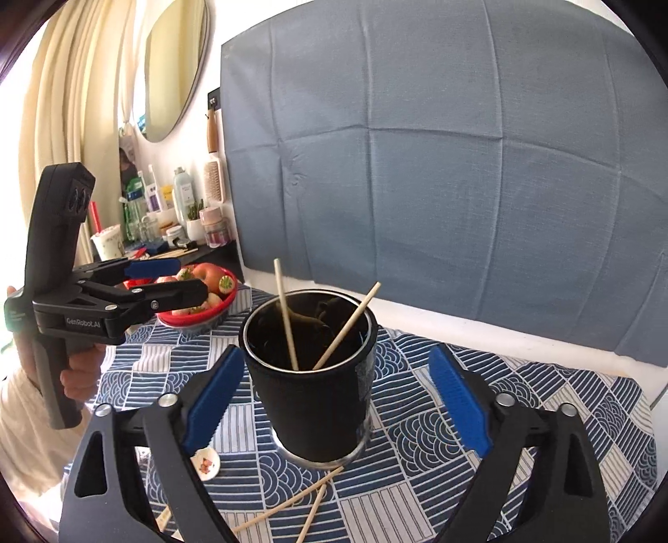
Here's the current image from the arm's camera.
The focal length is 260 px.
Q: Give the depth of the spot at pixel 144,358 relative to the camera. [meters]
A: The range from the camera to the spot at pixel 144,358 is 0.347 meters.
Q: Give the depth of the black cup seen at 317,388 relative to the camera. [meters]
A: The range from the camera to the black cup seen at 317,388 is 0.154 meters.
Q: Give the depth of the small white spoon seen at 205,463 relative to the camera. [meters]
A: The range from the camera to the small white spoon seen at 205,463 is 0.206 meters.
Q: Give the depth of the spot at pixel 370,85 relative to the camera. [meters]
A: The range from the camera to the spot at pixel 370,85 is 0.318 meters.
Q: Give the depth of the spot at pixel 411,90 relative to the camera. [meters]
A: The range from the camera to the spot at pixel 411,90 is 0.293 meters.
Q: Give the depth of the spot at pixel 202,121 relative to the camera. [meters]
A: The range from the camera to the spot at pixel 202,121 is 0.529 meters.
